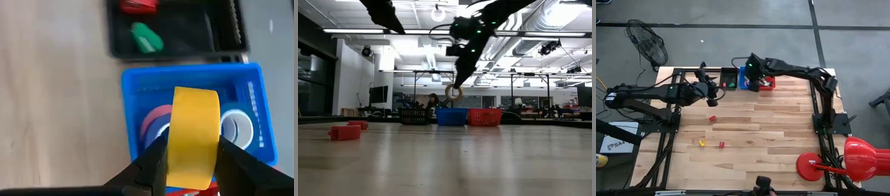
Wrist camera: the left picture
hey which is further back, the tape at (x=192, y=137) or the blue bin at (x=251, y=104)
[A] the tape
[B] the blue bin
[B] the blue bin
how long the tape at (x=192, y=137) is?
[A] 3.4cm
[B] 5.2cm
[B] 5.2cm
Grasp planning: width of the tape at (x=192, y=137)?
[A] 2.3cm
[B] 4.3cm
[A] 2.3cm
